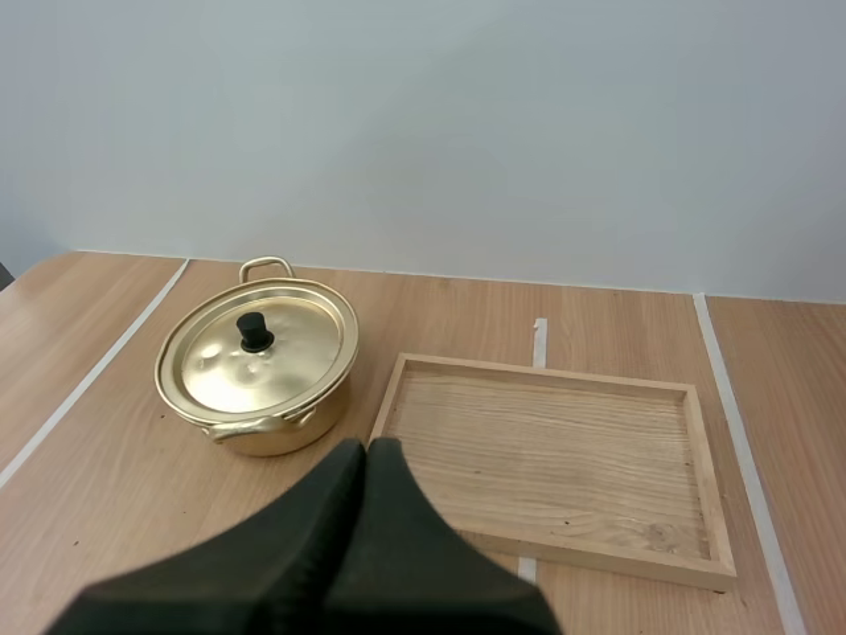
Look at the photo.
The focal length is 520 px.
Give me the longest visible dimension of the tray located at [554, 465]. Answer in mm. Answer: Maybe 261 mm.
